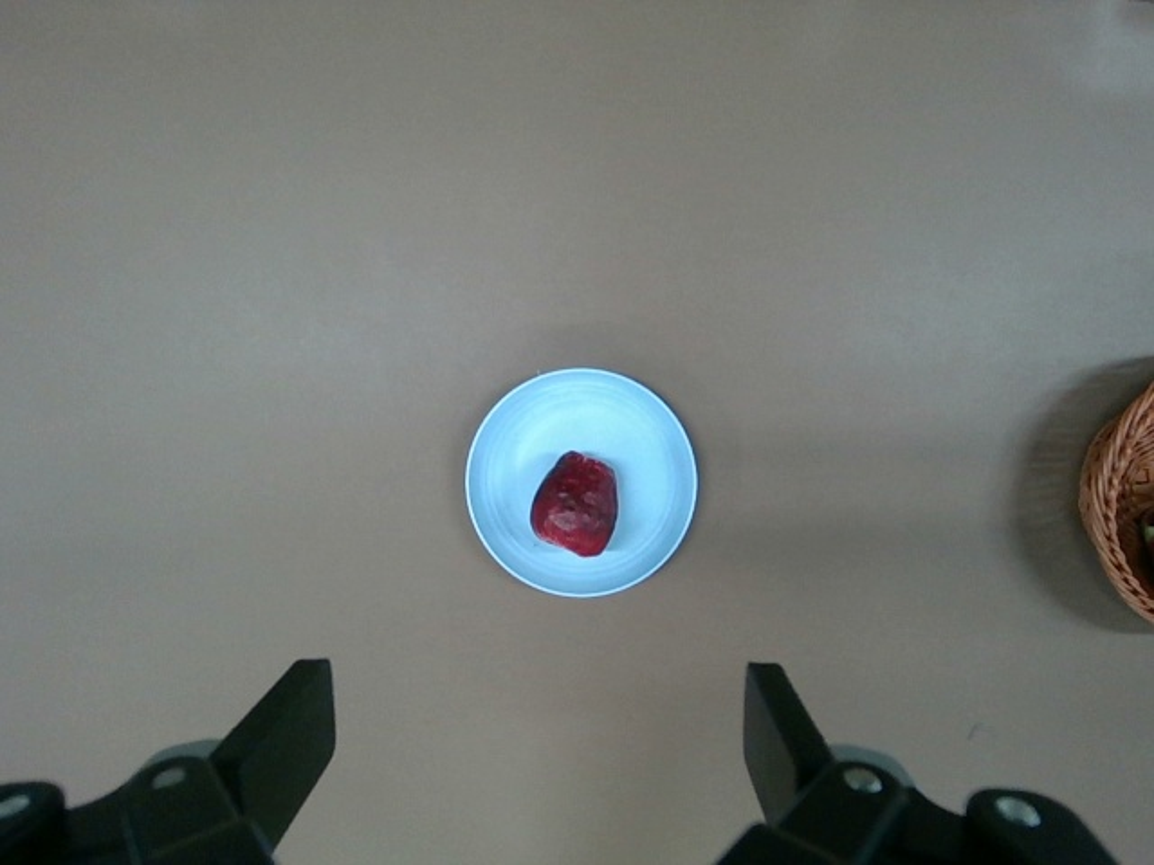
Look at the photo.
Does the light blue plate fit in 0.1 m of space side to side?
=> no
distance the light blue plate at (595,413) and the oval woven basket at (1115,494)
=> 0.424 m
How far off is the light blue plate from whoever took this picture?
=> 0.613 m
